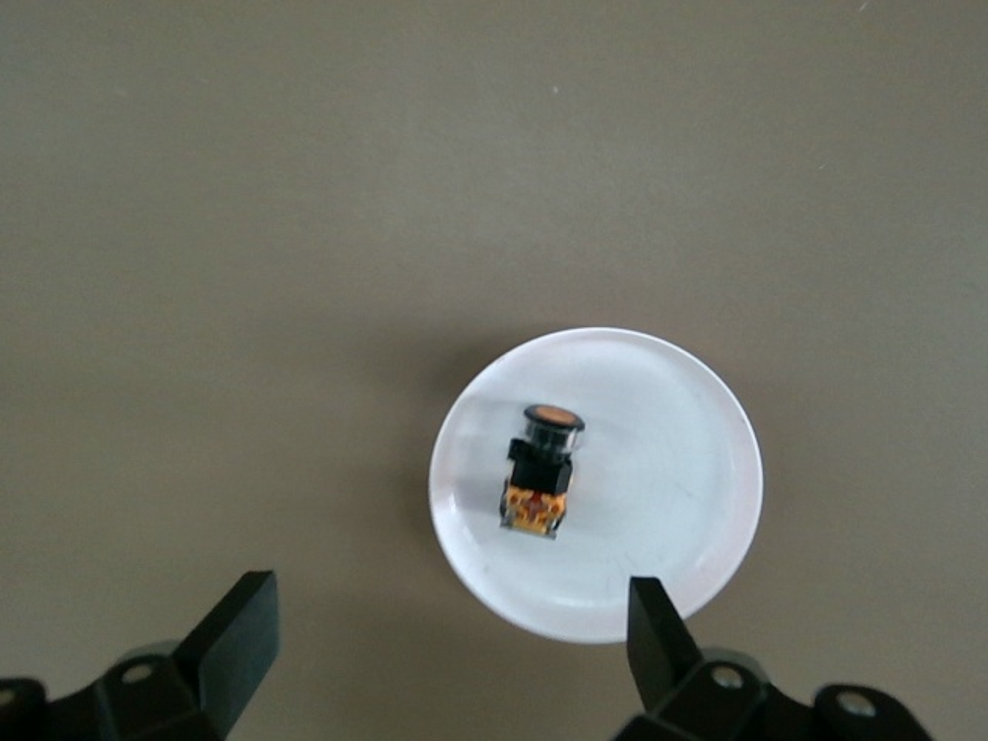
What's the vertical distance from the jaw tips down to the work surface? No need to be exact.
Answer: 19 centimeters
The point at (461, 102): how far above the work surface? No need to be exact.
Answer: 0 centimeters
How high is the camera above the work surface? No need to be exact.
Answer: 34 centimeters
